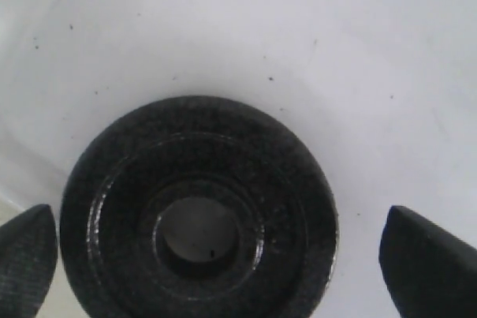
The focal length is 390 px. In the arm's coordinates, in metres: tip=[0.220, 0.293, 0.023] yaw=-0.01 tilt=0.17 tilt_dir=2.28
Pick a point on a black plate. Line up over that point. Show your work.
Black plate: pixel (200, 223)
Where the gripper would land: (225, 216)
Gap right in the image ≈ -0.010 m
Gap up in the image ≈ -0.008 m
Image right, in the arm's axes = (cos(yaw), sin(yaw)) = (cos(-0.01), sin(-0.01)) = (1.000, -0.010)
Image up, in the arm's axes = (-sin(yaw), cos(yaw)) = (0.010, 1.000)
Move = gap right · image right + gap up · image up = -0.010 · (1.000, -0.010) + (-0.008) · (0.010, 1.000) = (-0.010, -0.008) m
New position = tip + move = (0.220, 0.293) + (-0.010, -0.008) = (0.210, 0.285) m
Distance to move = √((-0.010)² + (-0.008)²) = 0.013 m
Lined up already (within 0.02 m)? 0.013 < 0.02, so yes
